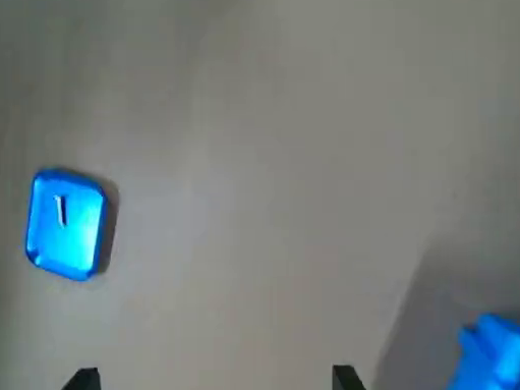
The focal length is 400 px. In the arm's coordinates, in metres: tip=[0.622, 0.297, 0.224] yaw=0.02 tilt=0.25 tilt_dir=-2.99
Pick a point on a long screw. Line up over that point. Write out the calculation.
Long screw: pixel (63, 211)
Spot straight below the gripper: (291, 254)
Error right in the picture ≈ -0.238 m
Error up in the picture ≈ 0.039 m
Picture right, in the arm's axes = (cos(yaw), sin(yaw)) = (cos(0.02), sin(0.02)) = (1.000, 0.020)
Picture up, in the arm's axes = (-sin(yaw), cos(yaw)) = (-0.020, 1.000)
Move = error right × picture right + error up × picture up = -0.238 × (1.000, 0.020) + 0.039 × (-0.020, 1.000) = (-0.239, 0.034) m
Target = tip + move = (0.622, 0.297) + (-0.239, 0.034) = (0.383, 0.331) m
Distance to move = √((-0.239)² + 0.034²) = 0.241 m
Lined up to begin with (within 0.02 m)? 0.241 ≥ 0.02, so no
